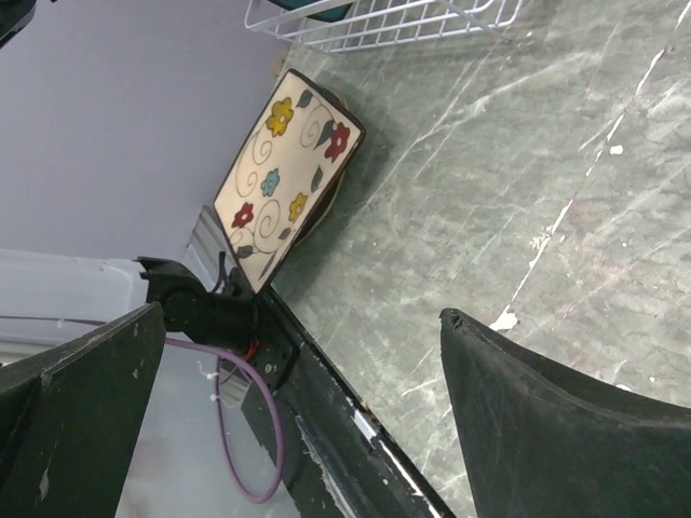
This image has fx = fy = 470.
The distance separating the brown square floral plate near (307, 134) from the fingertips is 15.8 in.
